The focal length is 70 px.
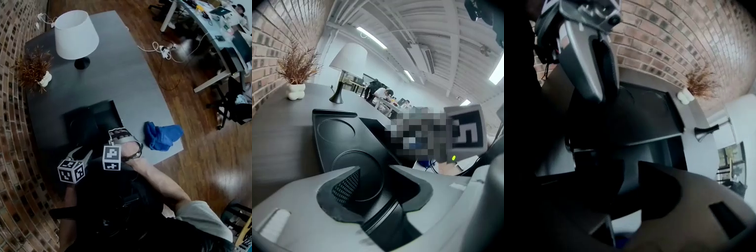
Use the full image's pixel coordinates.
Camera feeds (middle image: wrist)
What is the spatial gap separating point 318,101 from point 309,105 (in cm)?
8.1

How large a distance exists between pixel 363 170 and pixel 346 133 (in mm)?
87

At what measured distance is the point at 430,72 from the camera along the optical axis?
2.372 m

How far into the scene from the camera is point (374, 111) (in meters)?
0.653

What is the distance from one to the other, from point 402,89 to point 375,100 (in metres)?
3.427

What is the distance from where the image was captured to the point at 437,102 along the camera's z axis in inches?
139.60

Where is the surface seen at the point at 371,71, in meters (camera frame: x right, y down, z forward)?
(-0.311, -2.815, 3.351)

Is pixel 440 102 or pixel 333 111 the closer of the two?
pixel 333 111

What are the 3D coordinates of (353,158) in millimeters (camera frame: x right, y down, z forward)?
(-43, 57, 120)

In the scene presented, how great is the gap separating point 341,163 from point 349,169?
0.087 ft

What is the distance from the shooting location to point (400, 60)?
2.797 metres

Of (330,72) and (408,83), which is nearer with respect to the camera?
(330,72)

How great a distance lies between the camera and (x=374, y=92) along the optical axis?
79.99 inches

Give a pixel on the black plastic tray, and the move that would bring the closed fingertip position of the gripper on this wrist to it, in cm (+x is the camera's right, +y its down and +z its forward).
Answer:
(332, 130), offset (-10.0, -4.5, 3.5)

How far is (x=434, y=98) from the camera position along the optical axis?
3612 mm

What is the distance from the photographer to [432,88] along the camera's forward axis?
11.801 ft

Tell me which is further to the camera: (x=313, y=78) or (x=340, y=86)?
(x=313, y=78)

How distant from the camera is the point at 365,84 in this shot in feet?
10.157
